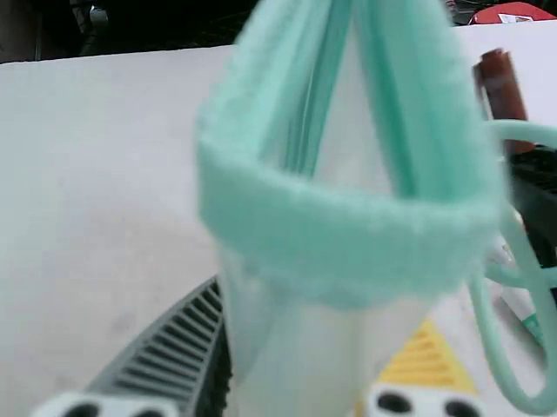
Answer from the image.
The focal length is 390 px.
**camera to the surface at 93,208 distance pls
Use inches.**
11.5 inches

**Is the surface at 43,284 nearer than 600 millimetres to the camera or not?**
yes

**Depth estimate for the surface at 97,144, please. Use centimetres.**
33.2 centimetres

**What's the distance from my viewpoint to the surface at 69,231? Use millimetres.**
281 millimetres

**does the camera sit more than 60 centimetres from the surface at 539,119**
no

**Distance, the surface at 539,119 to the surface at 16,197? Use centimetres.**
46.0 centimetres

